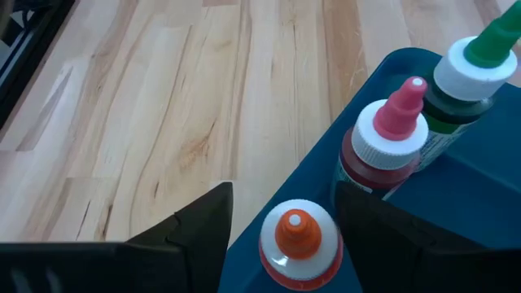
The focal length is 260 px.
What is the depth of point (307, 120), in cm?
22.4
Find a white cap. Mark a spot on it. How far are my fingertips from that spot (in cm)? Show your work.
Where the fingertips would meet: pixel (286, 195), depth: about 11.0 cm
White cap: pixel (470, 82), depth: about 11.4 cm
Ahead = object depth - fingertip depth = 11.4 - 11.0 = 0.4 cm
Right of the fingertips: about 8.1 cm
Down from the fingertips: about -4.8 cm
Distance = sqrt(ahead^2 + right^2 + down^2) = sqrt(0.4^2 + 8.1^2 + (-4.8)^2) = 9.4 cm
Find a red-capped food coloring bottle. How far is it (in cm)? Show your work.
Position in the image: (384, 141)
Edge pixels: (351, 128), (418, 150)
Size in the image = sqrt((418 - 351)^2 + (150 - 128)^2) = 71 px
Physical size: about 2.6 cm
Depth = focal length * physical size / size in the image = 260 * 2.6 / 71 = 9.5 cm
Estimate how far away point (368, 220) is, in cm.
7.8
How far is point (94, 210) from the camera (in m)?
0.211
